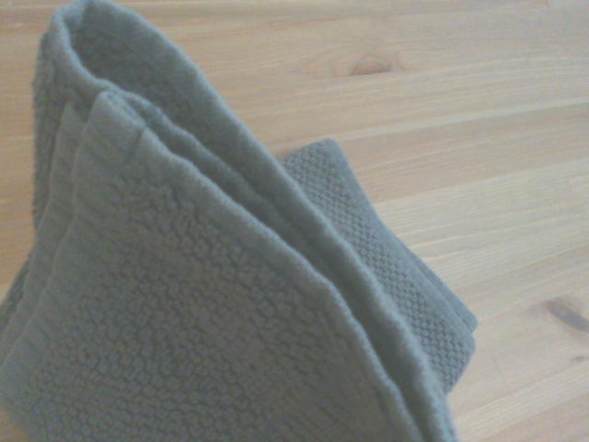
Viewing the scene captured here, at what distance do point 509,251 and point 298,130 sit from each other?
16.7 cm

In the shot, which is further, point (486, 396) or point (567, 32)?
point (567, 32)

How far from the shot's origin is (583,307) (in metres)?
0.39

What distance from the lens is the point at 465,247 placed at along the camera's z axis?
374 mm

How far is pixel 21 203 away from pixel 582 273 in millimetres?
366

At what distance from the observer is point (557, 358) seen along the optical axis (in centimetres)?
36.9

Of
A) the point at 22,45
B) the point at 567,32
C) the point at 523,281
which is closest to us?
the point at 22,45

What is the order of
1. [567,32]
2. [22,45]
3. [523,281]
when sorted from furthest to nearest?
1. [567,32]
2. [523,281]
3. [22,45]

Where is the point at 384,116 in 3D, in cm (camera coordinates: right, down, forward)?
(6.4, -7.7, 38.7)

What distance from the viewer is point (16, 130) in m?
0.30

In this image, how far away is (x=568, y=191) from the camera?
1.387 ft

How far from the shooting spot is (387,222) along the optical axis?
36.0cm

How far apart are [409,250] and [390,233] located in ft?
0.09

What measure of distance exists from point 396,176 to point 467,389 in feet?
0.47

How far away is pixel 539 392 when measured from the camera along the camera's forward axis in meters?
0.36

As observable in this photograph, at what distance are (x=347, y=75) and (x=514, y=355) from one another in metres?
0.22

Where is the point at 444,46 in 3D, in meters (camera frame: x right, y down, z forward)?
(0.117, -0.139, 0.429)

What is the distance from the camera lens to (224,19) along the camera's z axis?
36.8 centimetres

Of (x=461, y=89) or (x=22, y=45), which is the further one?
(x=461, y=89)

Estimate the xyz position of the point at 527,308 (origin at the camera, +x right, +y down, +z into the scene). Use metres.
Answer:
(0.157, 0.054, 0.375)

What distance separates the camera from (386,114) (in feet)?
1.27

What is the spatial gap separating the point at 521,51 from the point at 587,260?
0.18 m
